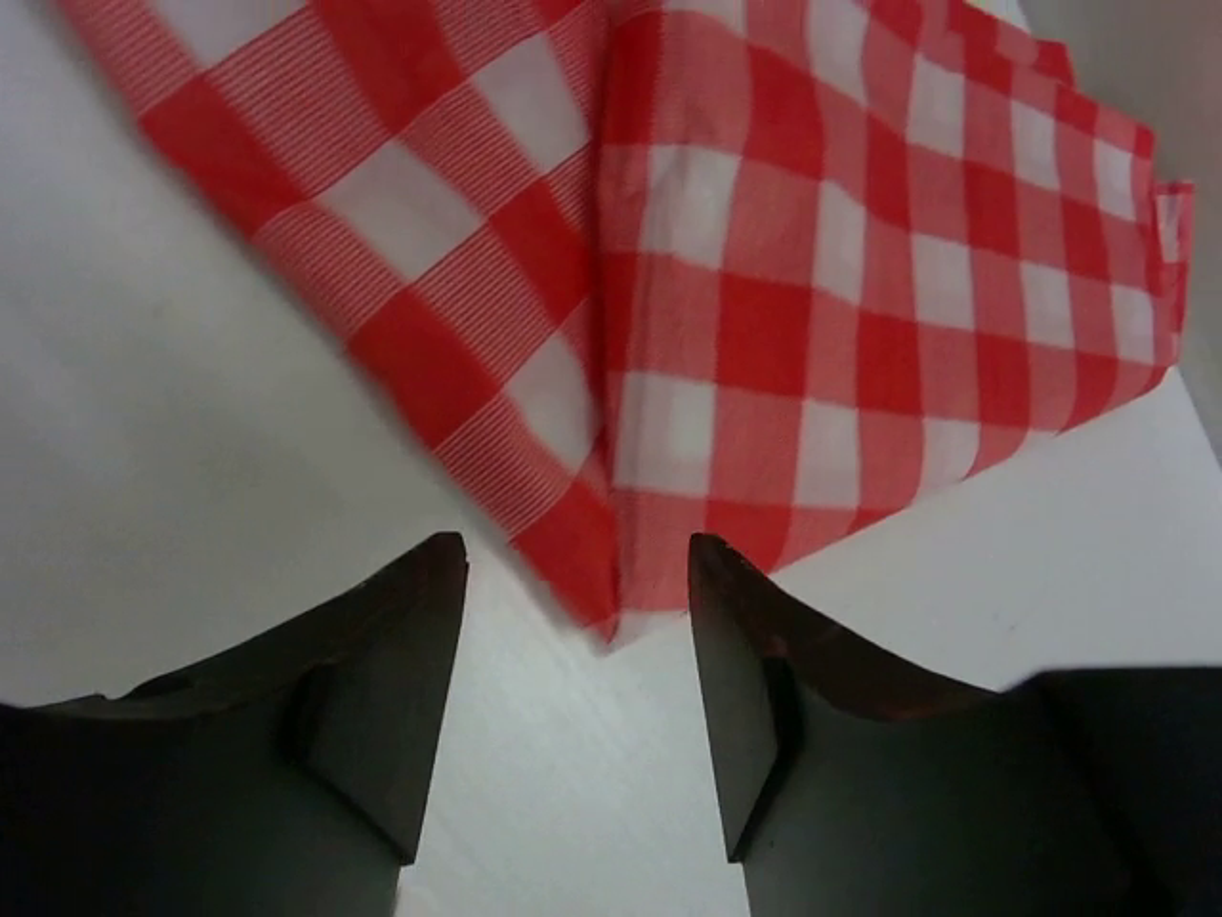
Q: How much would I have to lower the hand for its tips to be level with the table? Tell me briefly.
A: The drop is 6.8 centimeters.
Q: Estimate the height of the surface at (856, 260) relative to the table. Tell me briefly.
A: Its height is 2.9 centimeters.
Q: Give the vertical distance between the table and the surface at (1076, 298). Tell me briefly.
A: It's 2.4 centimeters up.
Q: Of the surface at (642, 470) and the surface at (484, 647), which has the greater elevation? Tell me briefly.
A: It's the surface at (642, 470).
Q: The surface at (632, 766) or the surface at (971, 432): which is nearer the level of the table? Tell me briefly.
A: It's the surface at (632, 766).
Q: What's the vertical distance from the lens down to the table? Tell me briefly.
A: The camera is at 20.5 centimeters.
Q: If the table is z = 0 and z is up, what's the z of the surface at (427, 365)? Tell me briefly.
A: It's 2.2 centimeters up.
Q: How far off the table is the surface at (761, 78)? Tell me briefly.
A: Its height is 3.6 centimeters.
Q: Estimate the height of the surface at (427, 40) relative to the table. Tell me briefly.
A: It's 1.7 centimeters up.
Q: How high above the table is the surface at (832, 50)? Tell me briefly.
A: It's 2.9 centimeters up.
